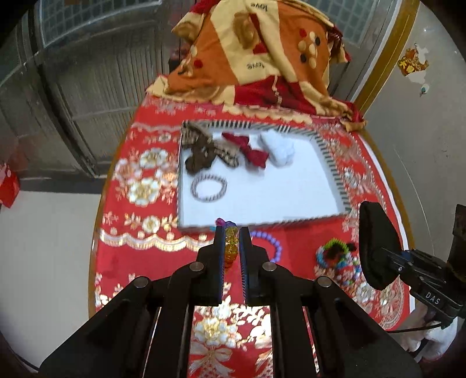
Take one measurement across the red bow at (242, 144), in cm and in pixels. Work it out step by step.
True size ≈ 9.7 cm
Edges: (228, 132), (265, 163)
Apparent size = sqrt((265 - 228)^2 + (163 - 132)^2) = 48 px
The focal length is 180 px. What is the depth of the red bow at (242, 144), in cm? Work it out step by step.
Depth = focal length * true size / apparent size = 180 * 9.7 / 48 = 36.4 cm
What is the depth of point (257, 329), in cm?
21.4
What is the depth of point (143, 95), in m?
0.689
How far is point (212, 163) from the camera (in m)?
0.348
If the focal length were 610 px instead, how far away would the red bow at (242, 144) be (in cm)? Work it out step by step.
Depth = focal length * true size / apparent size = 610 * 9.7 / 48 = 123.3 cm
